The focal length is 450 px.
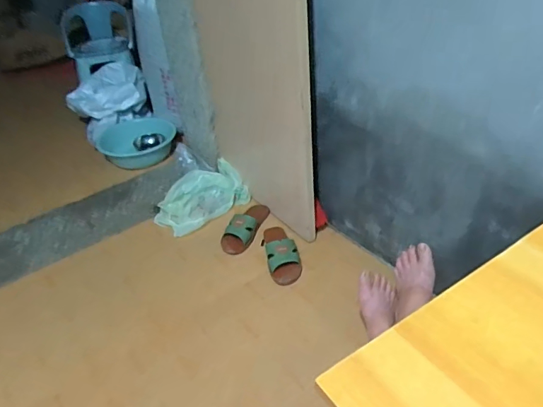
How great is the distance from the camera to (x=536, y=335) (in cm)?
41.8

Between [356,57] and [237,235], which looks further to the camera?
[237,235]

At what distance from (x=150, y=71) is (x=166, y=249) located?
70.5 centimetres

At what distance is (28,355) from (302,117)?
0.847 meters

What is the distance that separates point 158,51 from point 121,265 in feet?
2.413

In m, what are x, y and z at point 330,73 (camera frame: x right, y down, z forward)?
(0.140, -0.307, 1.064)

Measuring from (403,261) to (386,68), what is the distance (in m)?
0.407

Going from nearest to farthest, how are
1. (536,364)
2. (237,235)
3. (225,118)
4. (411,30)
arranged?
(536,364) < (411,30) < (237,235) < (225,118)

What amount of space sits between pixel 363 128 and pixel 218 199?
588mm

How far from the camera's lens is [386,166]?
109.5 centimetres

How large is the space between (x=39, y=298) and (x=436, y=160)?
102.7 centimetres

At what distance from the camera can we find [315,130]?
121.7 cm

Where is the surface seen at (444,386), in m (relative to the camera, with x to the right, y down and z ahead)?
(0.147, 0.156, 0.381)

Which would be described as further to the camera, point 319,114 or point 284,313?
point 319,114

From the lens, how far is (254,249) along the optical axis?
127.2cm

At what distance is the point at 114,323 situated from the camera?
3.736ft

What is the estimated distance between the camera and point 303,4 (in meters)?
0.909

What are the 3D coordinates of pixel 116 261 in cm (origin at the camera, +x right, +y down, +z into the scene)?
(-44.7, 16.8, 129.9)

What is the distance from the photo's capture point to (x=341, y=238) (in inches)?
52.44

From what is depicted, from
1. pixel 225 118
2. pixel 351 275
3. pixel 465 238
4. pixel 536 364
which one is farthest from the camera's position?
pixel 225 118

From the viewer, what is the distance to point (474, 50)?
0.786 m

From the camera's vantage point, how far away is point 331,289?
1.108 meters

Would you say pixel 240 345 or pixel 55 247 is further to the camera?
pixel 55 247
